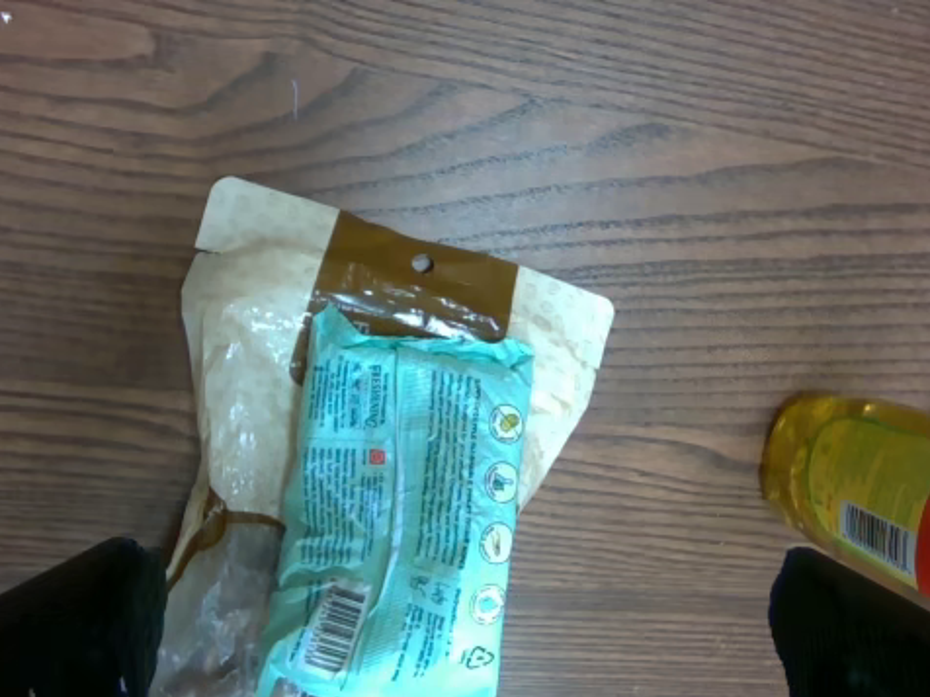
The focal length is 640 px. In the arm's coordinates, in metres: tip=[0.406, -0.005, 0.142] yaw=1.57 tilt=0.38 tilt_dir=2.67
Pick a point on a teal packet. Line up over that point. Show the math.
Teal packet: pixel (385, 623)
Spot straight below the gripper: (395, 419)
Offset right in the image ~ -0.004 m
Offset up in the image ~ -0.063 m
Image right, in the arm's axes = (cos(yaw), sin(yaw)) = (cos(1.57), sin(1.57)) = (0.001, 1.000)
Image up, in the arm's axes = (-sin(yaw), cos(yaw)) = (-1.000, 0.001)
Move = offset right * image right + offset up * image up = -0.004 * (0.001, 1.000) + (-0.063) * (-1.000, 0.001) = (0.063, -0.004) m
Goal = tip + move = (0.406, -0.005) + (0.063, -0.004) = (0.469, -0.009) m
Distance to move = sqrt(0.063**2 + (-0.004)**2) = 0.063 m
Lined up before the move (within 0.02 m)? 0.063 >= 0.02, so no
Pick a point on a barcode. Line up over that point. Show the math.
Barcode: pixel (884, 539)
Spot straight below the gripper: (395, 419)
Offset right in the image ~ 0.172 m
Offset up in the image ~ -0.047 m
Image right, in the arm's axes = (cos(yaw), sin(yaw)) = (cos(1.57), sin(1.57)) = (0.001, 1.000)
Image up, in the arm's axes = (-sin(yaw), cos(yaw)) = (-1.000, 0.001)
Move = offset right * image right + offset up * image up = 0.172 * (0.001, 1.000) + (-0.047) * (-1.000, 0.001) = (0.047, 0.172) m
Goal = tip + move = (0.406, -0.005) + (0.047, 0.172) = (0.453, 0.167) m
Distance to move = sqrt(0.047**2 + 0.172**2) = 0.178 m
Lined up before the move (within 0.02 m)? 0.178 >= 0.02, so no
